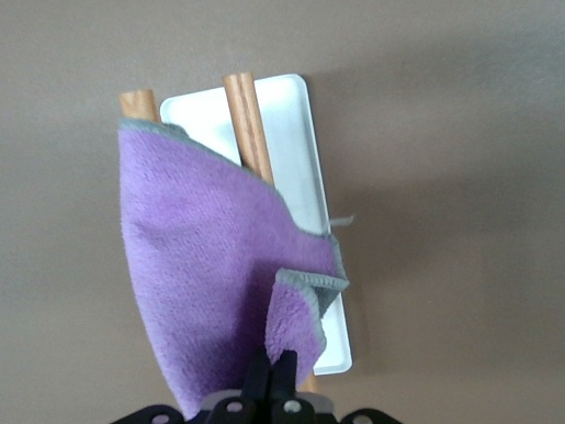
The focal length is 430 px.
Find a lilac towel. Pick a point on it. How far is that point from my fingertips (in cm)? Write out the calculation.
Where the fingertips would meet: at (274, 390), depth ≈ 16.4 cm
Lilac towel: at (229, 280), depth ≈ 17.6 cm
Forward = object depth - fingertip depth = 17.6 - 16.4 = 1.2 cm
Right of the fingertips ≈ -1.9 cm
Down from the fingertips ≈ -4.1 cm
Distance = sqrt(forward^2 + right^2 + down^2) = sqrt(1.2^2 + (-1.9)^2 + (-4.1)^2) = 4.7 cm
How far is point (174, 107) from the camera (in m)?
0.30
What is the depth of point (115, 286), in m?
0.36
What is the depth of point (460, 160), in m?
0.31
